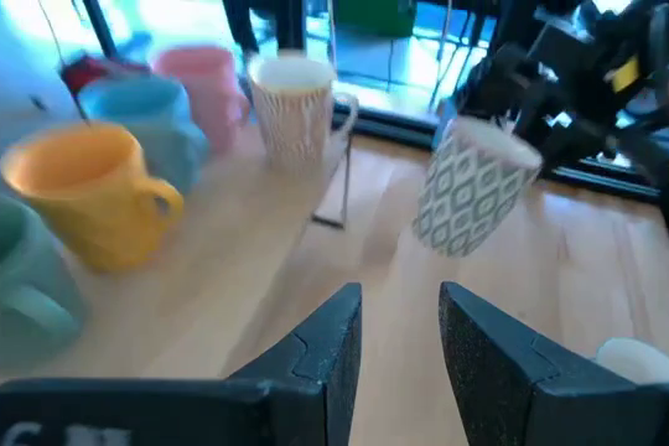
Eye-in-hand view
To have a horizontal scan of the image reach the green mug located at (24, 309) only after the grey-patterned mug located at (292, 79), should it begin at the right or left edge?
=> right
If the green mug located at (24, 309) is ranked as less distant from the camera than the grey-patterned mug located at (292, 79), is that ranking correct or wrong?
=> correct
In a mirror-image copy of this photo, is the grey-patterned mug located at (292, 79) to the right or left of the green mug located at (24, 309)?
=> left
